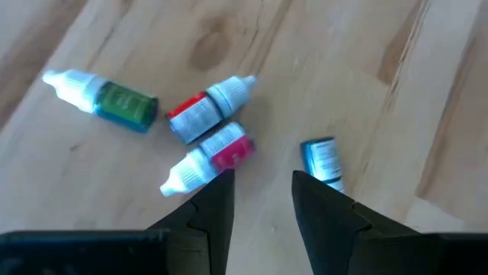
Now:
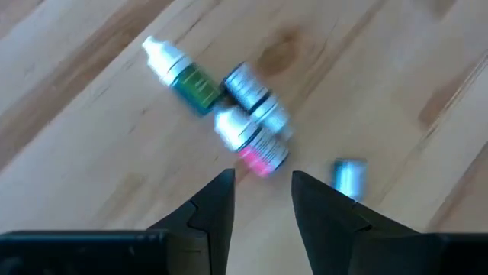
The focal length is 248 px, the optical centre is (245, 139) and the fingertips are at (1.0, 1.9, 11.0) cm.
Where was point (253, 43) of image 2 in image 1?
[179, 42]
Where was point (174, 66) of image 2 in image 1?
[86, 90]
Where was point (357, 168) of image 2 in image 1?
[328, 142]
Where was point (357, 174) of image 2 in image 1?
[329, 149]
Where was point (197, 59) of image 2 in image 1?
[117, 78]
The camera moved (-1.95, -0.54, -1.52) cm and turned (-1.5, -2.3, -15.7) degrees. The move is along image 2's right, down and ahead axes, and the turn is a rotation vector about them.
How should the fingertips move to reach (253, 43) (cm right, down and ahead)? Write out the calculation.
Same point in image 1: (179, 42)
Lens distortion: small
Without the rotation = (179, 42) rotated by (1.5, 2.3, 15.7) degrees = (218, 22)
Parallax in x = 218 - 253 = -35 px
Pixels from centre = 218 - 245 = -27 px
Depth = (focal length * move right - pixels from centre * move ahead) / parallax = (248 * (-1.95) - (-27) * (-1.52)) / (-35) = (-483.6 - 41.04) / (-35) = -524.64 / (-35) = 15.0 cm
Right of the camera = (x - centre x) * depth / focal length = (253 - 245) * 15.0 / 248 = 0.5 cm
Down from the camera = (y - centre y) * depth / focal length = (43 - 139) * 15.0 / 248 = -5.8 cm
From the fingertips = (right, down, depth) - fingertips = (0.5, -5.8, 15.0) - (1.0, 1.9, 11.0) = (-0.5, -7.7, 4.0) cm
Between the fingers? no
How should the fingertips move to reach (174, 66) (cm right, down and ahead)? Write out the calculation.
Same point in image 1: (86, 90)
Lens distortion: small
Without the rotation = (86, 90) rotated by (1.5, 2.3, 15.7) degrees = (118, 45)
Parallax in x = 118 - 174 = -56 px
Pixels from centre = 118 - 245 = -127 px
Depth = (focal length * move right - pixels from centre * move ahead) / parallax = (248 * (-1.95) - (-127) * (-1.52)) / (-56) = (-483.6 - 193.04) / (-56) = -676.64 / (-56) = 12.1 cm
Right of the camera = (x - centre x) * depth / focal length = (174 - 245) * 12.1 / 248 = -3.5 cm
Down from the camera = (y - centre y) * depth / focal length = (66 - 139) * 12.1 / 248 = -3.6 cm
From the fingertips = (right, down, depth) - fingertips = (-3.5, -3.6, 12.1) - (1.0, 1.9, 11.0) = (-4.5, -5.5, 1.1) cm
Between the fingers? no
